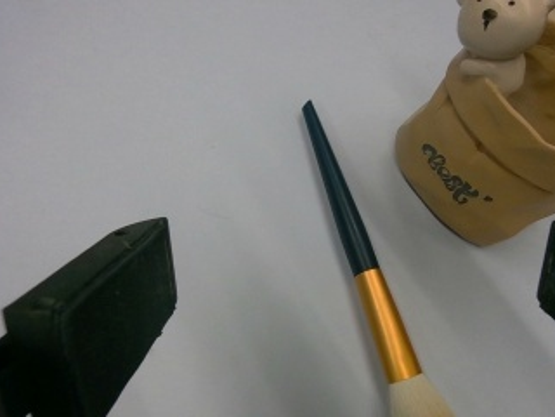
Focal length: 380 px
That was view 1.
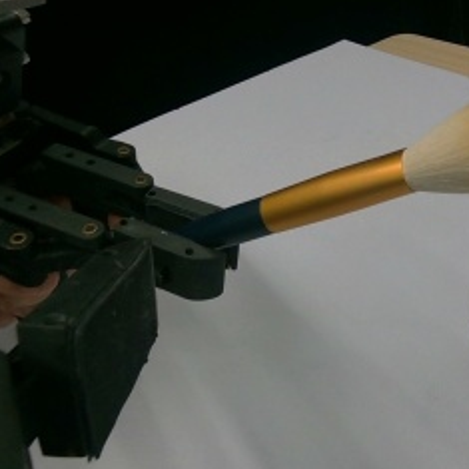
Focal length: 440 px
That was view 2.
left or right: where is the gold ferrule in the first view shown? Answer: Right
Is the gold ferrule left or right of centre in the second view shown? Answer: Right
